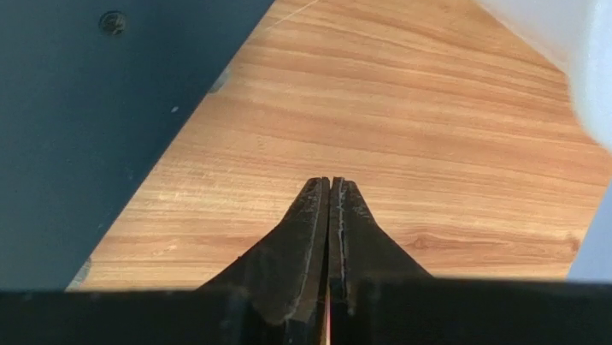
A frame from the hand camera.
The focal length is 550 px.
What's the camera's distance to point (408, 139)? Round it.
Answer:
24 cm or so.
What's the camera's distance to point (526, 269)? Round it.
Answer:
33 cm or so.
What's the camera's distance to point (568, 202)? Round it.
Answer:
32 cm or so.
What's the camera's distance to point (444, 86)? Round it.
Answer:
24 cm or so.
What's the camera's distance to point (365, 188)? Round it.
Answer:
24 cm or so.
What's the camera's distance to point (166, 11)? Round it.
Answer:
16 cm or so.
